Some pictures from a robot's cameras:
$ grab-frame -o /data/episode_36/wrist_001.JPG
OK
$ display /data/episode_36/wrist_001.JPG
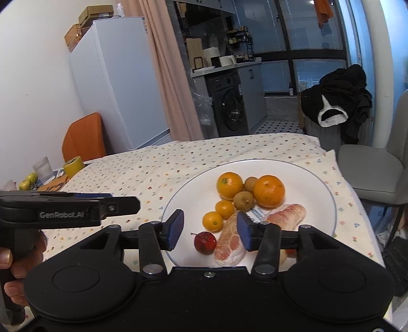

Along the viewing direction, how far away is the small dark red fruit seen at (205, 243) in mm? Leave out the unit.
200

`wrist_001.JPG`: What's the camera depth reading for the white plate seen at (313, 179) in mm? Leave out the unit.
223

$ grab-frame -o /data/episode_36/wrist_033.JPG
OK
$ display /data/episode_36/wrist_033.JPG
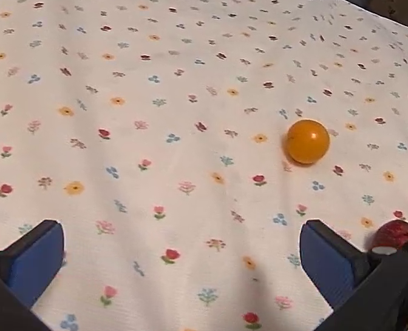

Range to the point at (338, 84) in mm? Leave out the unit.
344

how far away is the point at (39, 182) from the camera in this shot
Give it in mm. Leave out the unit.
202

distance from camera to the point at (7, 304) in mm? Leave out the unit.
76

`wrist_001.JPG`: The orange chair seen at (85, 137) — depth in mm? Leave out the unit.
1082

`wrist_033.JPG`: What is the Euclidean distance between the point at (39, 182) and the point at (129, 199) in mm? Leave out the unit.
43

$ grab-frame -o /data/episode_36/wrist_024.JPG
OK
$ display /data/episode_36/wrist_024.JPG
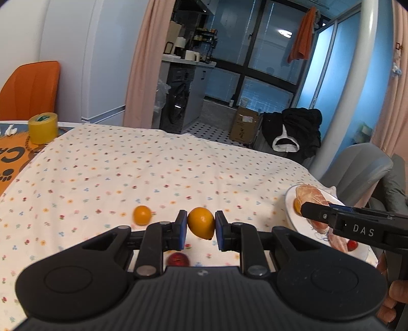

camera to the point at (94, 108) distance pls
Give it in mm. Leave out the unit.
813

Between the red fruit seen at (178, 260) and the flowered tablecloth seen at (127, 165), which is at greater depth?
flowered tablecloth

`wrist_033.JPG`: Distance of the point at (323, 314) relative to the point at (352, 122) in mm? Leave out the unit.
161

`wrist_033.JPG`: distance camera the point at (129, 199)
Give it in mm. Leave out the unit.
213

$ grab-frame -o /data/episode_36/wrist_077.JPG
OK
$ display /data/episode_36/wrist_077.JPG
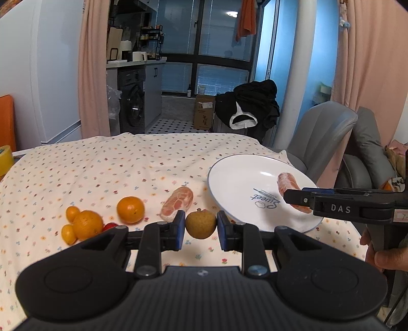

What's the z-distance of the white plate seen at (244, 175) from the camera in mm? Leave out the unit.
360

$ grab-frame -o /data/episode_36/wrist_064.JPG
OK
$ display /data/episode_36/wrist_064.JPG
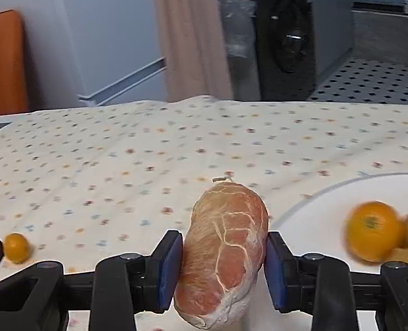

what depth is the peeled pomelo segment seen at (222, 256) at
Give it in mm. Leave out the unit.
131

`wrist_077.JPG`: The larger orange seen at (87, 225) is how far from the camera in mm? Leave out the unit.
198

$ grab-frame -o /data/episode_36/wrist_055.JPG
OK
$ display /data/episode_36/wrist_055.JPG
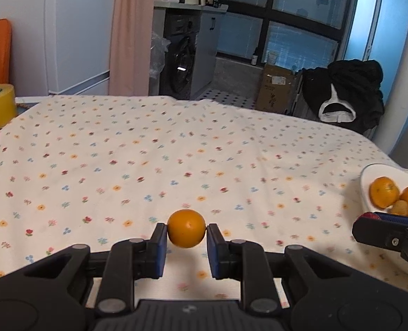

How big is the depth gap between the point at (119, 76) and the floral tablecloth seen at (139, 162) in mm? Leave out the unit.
796

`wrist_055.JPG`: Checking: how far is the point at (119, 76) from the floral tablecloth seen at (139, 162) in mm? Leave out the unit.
943

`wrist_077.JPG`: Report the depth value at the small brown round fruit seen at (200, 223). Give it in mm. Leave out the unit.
139

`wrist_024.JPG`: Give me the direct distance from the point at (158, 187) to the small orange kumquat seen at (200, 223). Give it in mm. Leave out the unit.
181

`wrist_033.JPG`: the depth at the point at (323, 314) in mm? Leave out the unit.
191

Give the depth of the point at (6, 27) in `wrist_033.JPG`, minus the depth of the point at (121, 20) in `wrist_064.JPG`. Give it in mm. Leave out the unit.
-782

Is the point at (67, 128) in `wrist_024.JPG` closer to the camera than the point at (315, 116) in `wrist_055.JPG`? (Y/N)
Y

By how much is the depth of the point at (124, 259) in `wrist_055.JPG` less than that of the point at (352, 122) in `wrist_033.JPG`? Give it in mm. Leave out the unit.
222

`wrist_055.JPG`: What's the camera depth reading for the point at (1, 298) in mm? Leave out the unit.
48

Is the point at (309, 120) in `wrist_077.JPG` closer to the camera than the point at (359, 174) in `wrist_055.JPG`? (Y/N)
N

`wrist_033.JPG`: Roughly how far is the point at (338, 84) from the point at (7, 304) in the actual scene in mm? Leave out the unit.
317

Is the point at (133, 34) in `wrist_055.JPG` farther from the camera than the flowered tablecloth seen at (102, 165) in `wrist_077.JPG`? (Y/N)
Y

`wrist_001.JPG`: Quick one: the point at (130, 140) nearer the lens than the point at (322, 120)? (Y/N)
N

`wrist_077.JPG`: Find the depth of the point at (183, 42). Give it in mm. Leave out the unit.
2287

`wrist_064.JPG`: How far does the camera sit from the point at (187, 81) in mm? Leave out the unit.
1283

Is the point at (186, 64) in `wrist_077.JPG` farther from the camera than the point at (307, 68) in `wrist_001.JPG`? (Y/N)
Y

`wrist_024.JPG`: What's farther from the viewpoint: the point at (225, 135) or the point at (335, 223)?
point at (225, 135)

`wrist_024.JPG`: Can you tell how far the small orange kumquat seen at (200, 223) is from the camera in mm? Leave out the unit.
140

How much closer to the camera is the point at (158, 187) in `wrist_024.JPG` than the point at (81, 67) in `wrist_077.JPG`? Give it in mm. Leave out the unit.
530

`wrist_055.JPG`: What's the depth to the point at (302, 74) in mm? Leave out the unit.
1185

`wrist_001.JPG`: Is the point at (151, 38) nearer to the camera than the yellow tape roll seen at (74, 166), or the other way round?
yellow tape roll seen at (74, 166)

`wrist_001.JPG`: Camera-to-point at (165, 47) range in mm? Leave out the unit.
1076

